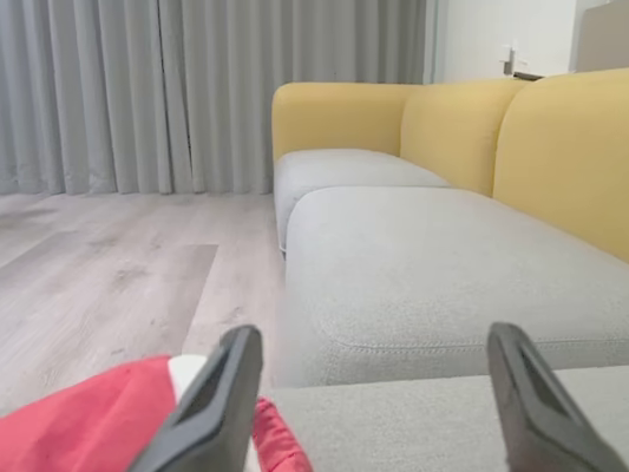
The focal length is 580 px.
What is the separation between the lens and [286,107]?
289.6cm

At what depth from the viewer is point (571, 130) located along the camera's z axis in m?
1.254

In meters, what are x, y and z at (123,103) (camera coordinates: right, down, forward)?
(-1.113, -0.772, 3.601)

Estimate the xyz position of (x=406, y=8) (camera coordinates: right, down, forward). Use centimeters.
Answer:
(56.8, -137.7, 361.5)

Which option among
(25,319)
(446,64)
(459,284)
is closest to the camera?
(459,284)

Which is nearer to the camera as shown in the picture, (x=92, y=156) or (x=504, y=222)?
(x=504, y=222)

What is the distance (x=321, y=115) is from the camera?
2.863 meters

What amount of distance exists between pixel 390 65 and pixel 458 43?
0.726 m

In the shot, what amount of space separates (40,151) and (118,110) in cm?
52.2

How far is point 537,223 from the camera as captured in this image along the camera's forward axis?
117.8 cm

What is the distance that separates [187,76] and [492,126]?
7.717 ft

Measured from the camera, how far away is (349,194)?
1.471 m

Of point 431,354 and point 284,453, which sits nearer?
point 284,453

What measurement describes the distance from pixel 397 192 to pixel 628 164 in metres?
0.599

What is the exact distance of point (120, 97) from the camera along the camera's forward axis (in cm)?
359.1

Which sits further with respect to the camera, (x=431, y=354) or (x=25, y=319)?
(x=25, y=319)

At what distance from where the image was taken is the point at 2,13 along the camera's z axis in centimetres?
345.9

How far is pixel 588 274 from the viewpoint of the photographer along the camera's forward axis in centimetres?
79.9

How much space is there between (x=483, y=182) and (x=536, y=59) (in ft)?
2.139

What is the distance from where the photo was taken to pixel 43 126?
358.8cm

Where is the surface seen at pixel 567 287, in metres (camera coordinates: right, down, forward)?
(0.331, 0.066, 0.725)

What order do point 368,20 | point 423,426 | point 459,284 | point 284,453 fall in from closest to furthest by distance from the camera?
point 284,453, point 423,426, point 459,284, point 368,20

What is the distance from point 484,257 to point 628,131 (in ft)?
1.469
